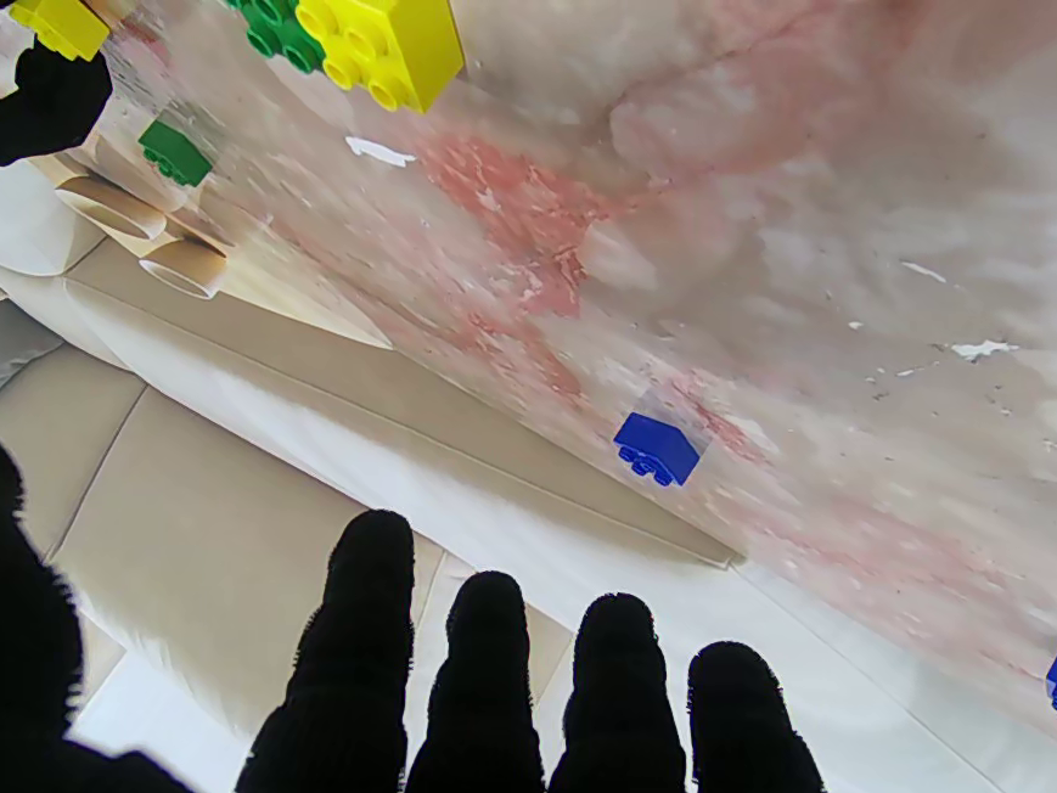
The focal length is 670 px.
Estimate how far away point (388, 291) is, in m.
0.42
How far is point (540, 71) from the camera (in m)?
0.16
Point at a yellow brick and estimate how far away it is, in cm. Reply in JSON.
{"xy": [387, 38], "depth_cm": 15.0}
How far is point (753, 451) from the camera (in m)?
0.29
